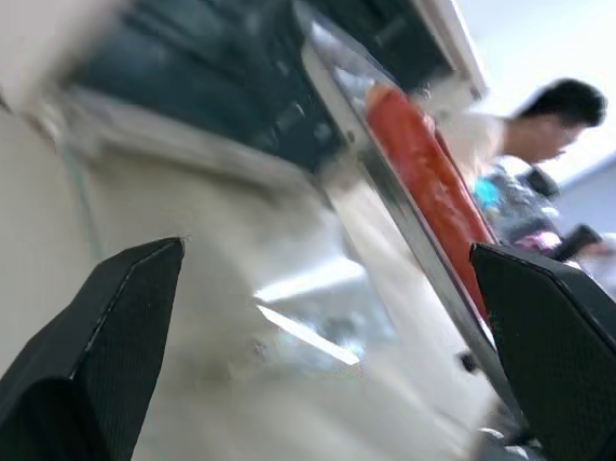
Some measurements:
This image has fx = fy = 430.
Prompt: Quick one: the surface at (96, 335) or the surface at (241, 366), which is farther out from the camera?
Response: The surface at (241, 366)

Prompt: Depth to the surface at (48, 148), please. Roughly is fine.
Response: 20 centimeters

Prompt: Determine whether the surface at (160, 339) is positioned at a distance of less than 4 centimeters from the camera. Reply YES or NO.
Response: NO

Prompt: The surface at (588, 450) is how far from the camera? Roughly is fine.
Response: 6 centimeters

